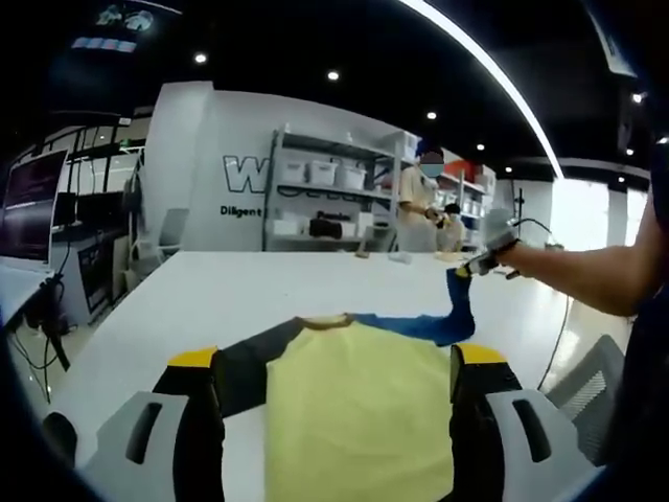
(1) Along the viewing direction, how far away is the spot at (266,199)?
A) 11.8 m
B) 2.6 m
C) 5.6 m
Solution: B
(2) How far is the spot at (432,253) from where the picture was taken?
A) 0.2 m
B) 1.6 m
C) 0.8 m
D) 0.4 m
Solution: B
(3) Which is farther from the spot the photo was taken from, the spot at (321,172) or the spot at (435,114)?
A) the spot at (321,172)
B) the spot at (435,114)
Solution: B
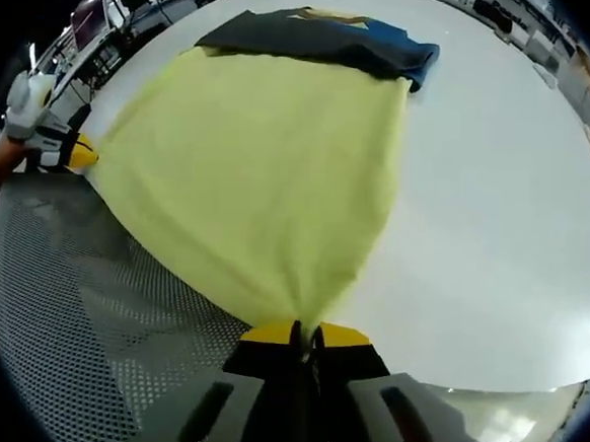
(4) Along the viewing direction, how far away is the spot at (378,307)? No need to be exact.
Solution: 0.1 m
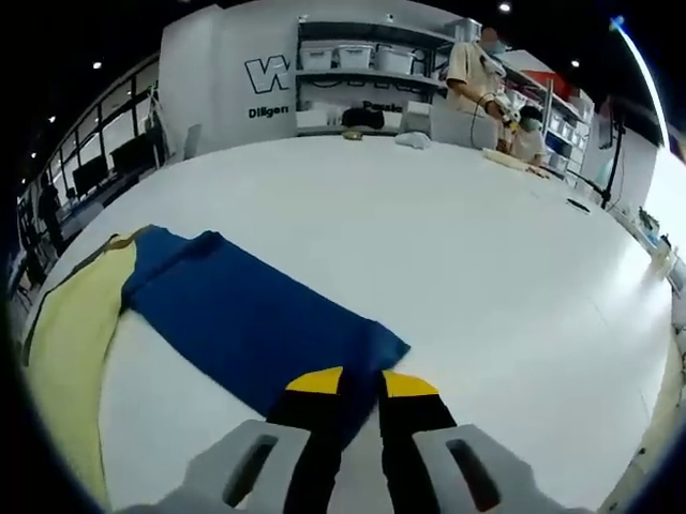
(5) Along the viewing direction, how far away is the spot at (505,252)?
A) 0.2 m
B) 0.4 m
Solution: A
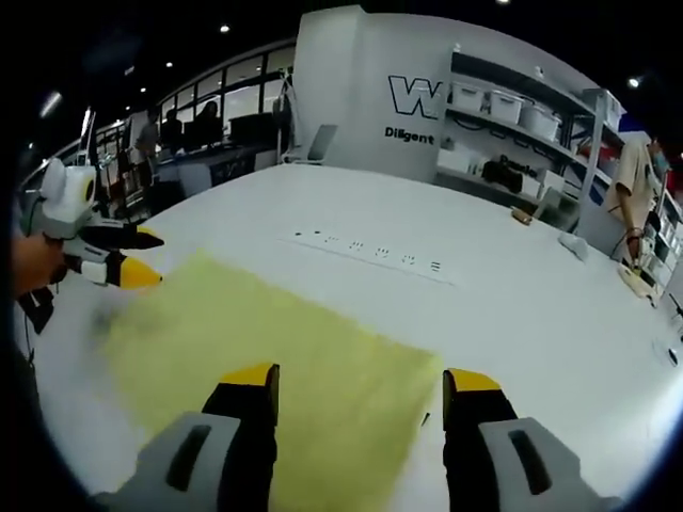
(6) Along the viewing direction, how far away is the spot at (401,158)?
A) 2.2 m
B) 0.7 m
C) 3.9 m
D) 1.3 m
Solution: A
